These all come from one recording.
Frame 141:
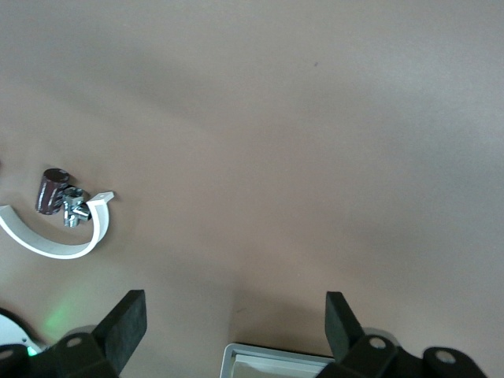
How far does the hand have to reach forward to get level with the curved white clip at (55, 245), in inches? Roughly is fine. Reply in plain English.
The fingertips would draw even with the curved white clip at (55, 245) after a forward move of 12 in.
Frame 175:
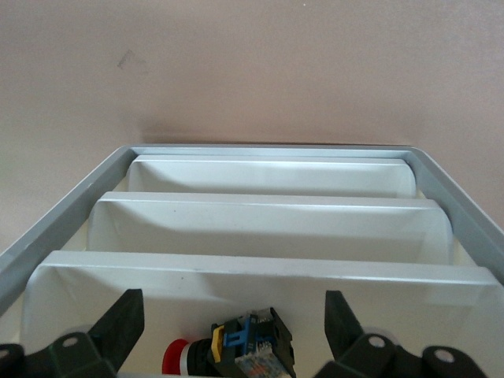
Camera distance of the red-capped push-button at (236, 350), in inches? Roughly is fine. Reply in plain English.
The distance from the camera to the red-capped push-button at (236, 350) is 7 in.
